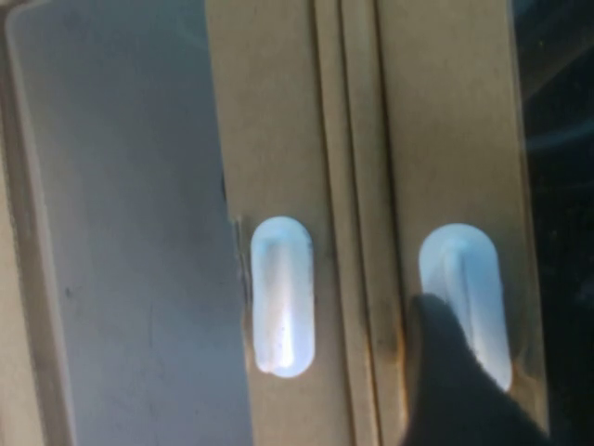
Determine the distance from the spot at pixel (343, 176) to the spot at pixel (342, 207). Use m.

0.008

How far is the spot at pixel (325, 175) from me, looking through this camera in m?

0.135

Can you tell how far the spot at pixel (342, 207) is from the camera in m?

0.135

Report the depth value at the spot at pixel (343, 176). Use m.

0.134

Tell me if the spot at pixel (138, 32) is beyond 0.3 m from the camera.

No.

